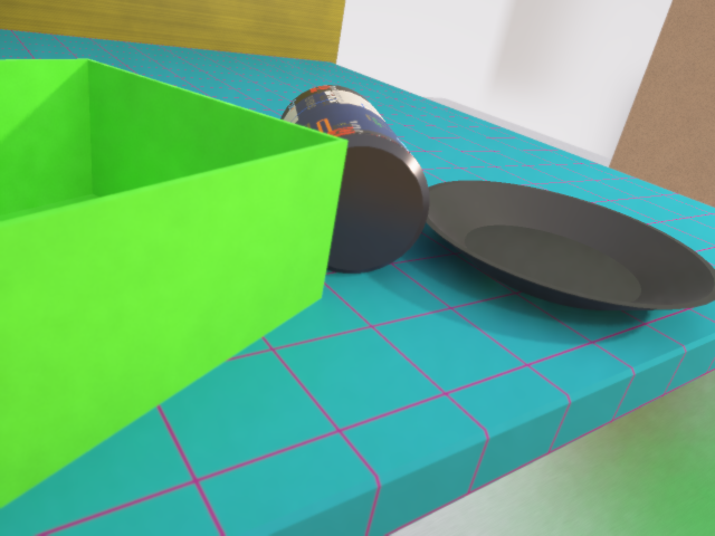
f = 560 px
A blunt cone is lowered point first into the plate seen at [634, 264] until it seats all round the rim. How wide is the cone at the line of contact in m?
Approximately 0.153 m
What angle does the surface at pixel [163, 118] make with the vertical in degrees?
Approximately 0 deg
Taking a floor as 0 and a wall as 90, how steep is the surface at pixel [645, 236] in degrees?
Approximately 33 deg
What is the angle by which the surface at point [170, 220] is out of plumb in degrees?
Approximately 0 deg
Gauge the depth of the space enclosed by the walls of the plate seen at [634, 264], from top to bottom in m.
Approximately 0.018 m
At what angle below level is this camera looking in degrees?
Approximately 26 deg
